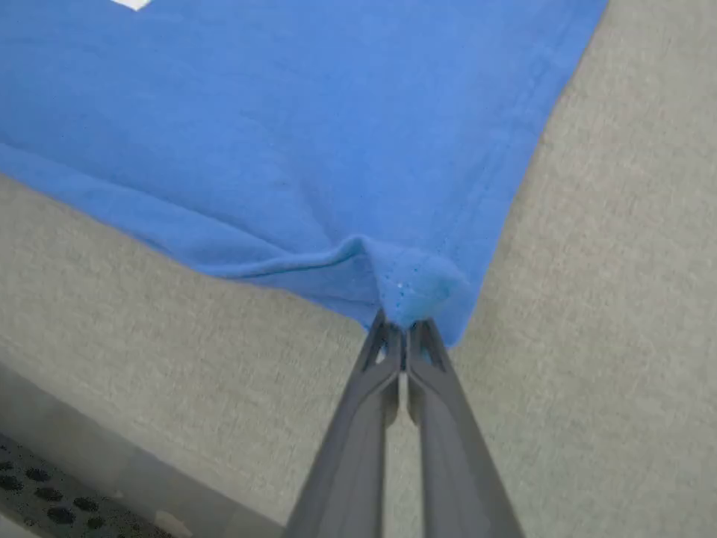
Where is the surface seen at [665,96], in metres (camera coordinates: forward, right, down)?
(0.169, 0.159, -0.090)

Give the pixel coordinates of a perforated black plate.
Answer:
[18, 489]

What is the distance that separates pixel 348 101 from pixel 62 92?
125 millimetres

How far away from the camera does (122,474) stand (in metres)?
0.158

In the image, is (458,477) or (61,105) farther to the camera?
(61,105)

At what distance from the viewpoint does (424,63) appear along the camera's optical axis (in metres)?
0.168

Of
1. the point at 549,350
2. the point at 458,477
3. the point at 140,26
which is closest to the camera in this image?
the point at 458,477

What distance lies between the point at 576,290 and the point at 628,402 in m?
0.052

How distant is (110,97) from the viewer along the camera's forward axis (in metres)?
0.170

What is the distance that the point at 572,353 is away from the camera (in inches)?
5.70

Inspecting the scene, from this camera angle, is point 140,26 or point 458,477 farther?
point 140,26

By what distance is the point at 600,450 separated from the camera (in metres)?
0.139

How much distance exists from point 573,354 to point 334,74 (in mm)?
163

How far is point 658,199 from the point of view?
0.155 meters

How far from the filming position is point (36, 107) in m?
0.171

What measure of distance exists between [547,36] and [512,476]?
20.4 centimetres

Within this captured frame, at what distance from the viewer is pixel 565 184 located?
156 mm

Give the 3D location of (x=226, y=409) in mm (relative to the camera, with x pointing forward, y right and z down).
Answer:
(156, -53, 57)
